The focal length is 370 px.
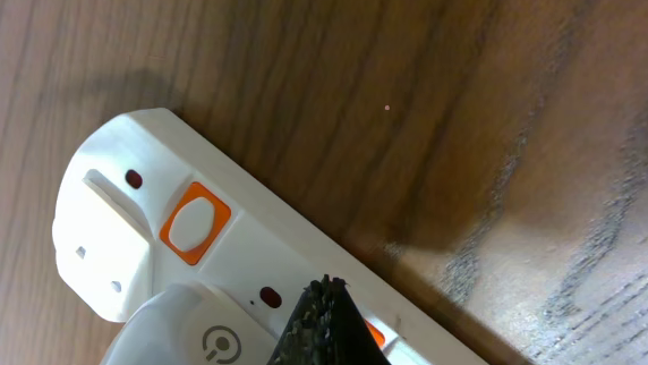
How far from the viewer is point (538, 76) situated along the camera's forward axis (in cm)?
8.4

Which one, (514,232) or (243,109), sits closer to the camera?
(514,232)

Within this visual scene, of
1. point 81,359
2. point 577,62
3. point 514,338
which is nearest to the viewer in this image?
point 577,62

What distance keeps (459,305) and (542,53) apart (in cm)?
6.8

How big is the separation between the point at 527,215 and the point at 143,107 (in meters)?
0.13

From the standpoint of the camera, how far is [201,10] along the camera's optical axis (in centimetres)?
11.2

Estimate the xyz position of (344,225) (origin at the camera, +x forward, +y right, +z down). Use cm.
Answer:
(11.3, 0.6, 1.3)

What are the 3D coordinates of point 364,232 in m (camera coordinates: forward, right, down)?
(0.112, 0.012, 0.015)

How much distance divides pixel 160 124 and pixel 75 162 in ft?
0.10

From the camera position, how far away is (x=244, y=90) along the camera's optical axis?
114 millimetres

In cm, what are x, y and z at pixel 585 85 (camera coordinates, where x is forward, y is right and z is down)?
(8.2, 5.6, -2.1)

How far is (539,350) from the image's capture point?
101 mm

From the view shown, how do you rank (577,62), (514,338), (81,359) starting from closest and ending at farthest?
(577,62) < (514,338) < (81,359)

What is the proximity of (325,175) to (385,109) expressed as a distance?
0.03 m

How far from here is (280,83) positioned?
109 mm

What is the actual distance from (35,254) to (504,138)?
0.23m

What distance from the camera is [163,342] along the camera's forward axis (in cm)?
7.7

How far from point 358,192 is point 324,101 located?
0.092ft

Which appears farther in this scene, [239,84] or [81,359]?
[81,359]

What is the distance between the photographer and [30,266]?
19.7cm

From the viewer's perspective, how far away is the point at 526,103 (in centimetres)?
8.7

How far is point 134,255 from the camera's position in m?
0.11

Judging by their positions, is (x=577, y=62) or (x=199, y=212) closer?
(x=577, y=62)
